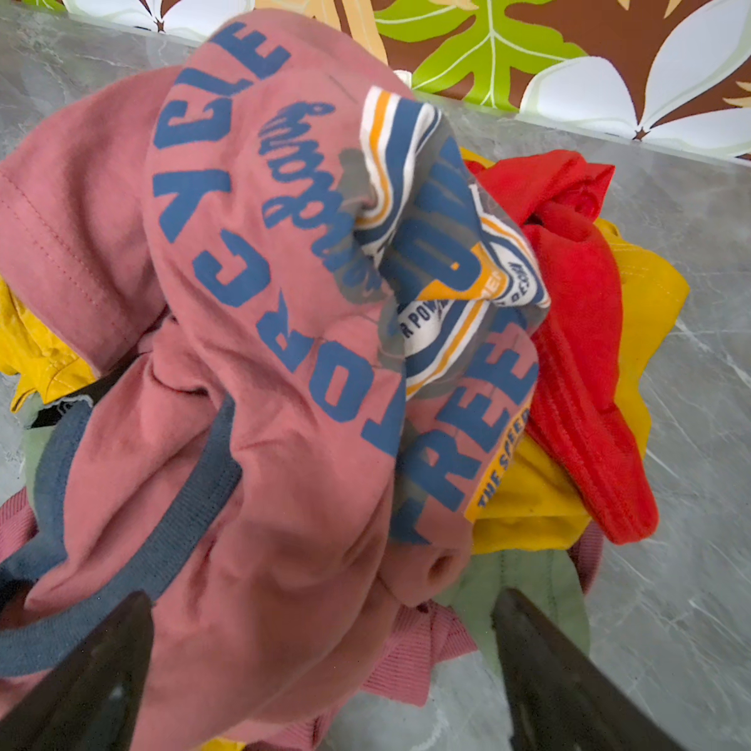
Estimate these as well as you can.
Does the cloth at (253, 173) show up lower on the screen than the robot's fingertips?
No.
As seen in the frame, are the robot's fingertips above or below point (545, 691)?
Above.
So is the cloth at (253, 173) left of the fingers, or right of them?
Left.
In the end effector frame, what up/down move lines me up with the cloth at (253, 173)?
Up: 8.1 cm.
